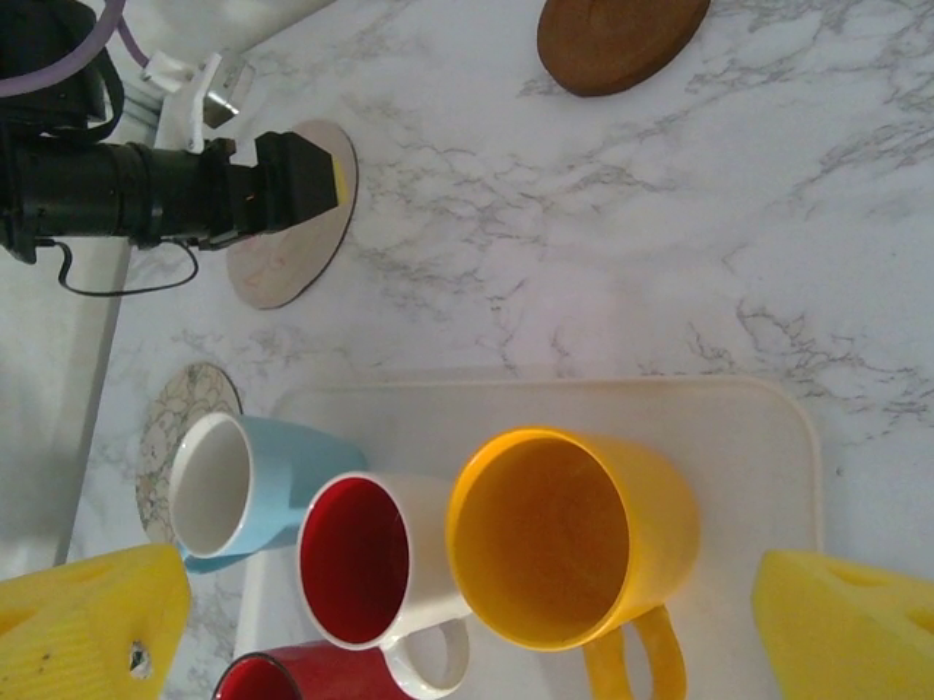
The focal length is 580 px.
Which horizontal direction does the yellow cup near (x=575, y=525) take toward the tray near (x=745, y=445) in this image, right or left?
right
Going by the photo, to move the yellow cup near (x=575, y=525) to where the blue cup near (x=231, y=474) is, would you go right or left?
left
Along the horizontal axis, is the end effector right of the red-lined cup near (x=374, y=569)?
yes
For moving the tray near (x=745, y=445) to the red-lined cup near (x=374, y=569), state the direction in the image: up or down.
down
